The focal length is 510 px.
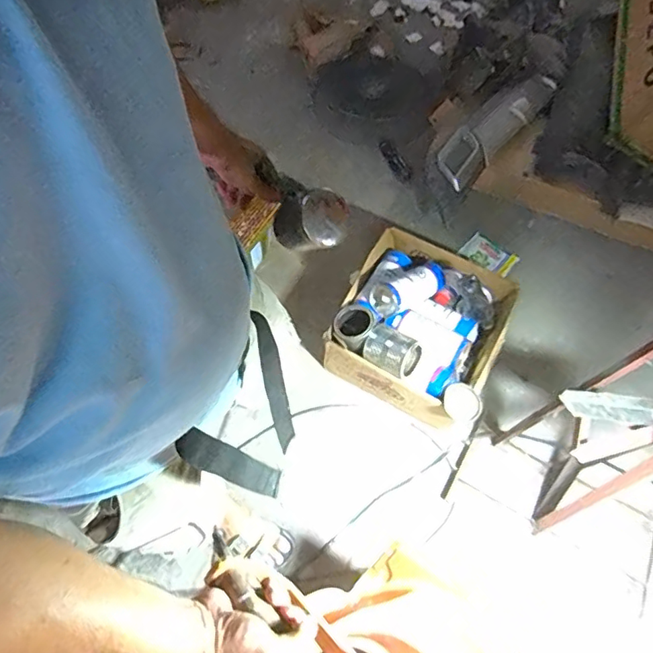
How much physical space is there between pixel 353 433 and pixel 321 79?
4.425ft

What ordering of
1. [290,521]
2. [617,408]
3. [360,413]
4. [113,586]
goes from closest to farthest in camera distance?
[113,586] < [617,408] < [290,521] < [360,413]

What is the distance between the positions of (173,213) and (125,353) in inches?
3.49

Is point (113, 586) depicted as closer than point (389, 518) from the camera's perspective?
Yes

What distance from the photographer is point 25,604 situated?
0.344 metres

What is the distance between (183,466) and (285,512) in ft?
2.422

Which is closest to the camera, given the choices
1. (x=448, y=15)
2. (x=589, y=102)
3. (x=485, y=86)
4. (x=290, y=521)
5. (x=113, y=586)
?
(x=113, y=586)

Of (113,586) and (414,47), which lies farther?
(414,47)

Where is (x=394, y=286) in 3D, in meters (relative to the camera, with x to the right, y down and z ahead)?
(0.160, -0.098, 1.233)

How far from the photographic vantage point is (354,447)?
54.12 inches

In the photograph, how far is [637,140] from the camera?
148.5 centimetres

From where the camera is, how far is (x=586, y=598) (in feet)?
4.108

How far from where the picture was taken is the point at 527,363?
148.6cm

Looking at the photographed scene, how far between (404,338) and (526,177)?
741 millimetres

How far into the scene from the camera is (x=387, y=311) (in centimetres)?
126.0

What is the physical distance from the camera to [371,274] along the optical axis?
52.67 inches

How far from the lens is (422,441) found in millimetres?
1366

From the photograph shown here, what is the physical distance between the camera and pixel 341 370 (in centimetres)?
136.2

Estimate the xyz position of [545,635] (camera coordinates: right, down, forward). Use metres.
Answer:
(0.464, 0.654, 1.197)

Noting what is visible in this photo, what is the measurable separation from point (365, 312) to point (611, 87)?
104.3 cm

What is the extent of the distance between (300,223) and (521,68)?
56.73 inches

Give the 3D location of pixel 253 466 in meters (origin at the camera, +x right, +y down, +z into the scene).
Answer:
(-0.076, 0.143, 0.539)
